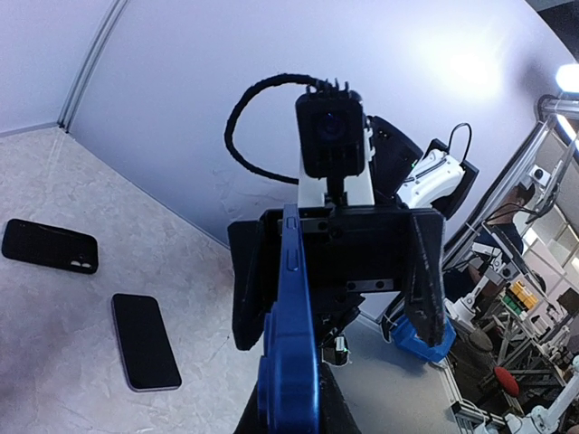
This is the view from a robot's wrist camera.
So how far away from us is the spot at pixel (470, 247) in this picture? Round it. 0.72m
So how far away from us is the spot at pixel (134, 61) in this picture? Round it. 0.65m
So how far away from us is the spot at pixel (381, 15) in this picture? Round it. 0.58m
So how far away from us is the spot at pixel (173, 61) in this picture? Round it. 0.64m
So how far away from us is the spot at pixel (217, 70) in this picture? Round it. 0.65m
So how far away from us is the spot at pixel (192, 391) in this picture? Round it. 0.35m
